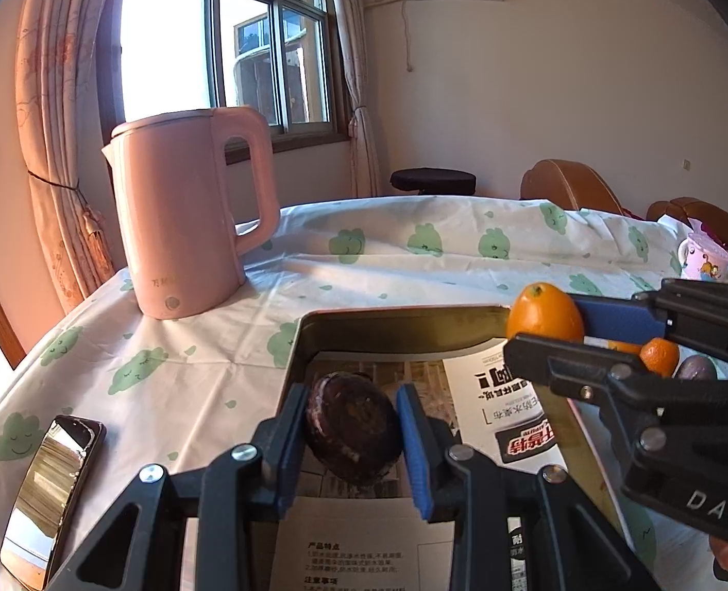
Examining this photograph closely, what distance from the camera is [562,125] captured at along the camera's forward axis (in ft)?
5.90

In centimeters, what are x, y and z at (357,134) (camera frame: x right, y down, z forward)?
(-4.0, -119.1, 210.5)

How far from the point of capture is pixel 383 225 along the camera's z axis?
39.5cm

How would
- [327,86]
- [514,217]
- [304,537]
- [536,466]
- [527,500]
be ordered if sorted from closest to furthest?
[527,500], [304,537], [536,466], [514,217], [327,86]

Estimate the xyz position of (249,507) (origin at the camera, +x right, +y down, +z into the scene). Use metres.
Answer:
(-0.027, 0.051, 0.060)

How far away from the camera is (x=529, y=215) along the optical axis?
0.39 metres

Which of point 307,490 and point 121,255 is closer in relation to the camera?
point 307,490

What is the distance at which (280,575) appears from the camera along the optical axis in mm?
97

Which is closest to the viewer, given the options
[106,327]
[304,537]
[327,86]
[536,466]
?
[304,537]

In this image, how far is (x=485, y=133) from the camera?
6.816 ft

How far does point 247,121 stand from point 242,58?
1493 mm

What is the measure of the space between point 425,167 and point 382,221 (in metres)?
2.26

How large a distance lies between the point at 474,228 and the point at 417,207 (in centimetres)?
8.0

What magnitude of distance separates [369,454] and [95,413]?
0.796 ft

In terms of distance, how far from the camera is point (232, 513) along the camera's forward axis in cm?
5.1

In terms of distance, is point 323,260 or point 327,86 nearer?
point 323,260

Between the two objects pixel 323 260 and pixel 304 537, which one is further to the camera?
pixel 323 260

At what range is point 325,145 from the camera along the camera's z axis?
1900mm

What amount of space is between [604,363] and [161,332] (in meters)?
0.34

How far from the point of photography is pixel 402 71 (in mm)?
2035

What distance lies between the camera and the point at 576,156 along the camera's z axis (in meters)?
1.87

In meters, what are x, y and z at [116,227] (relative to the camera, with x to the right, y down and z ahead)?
(-0.753, -0.224, 0.729)

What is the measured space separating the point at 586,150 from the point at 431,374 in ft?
8.58
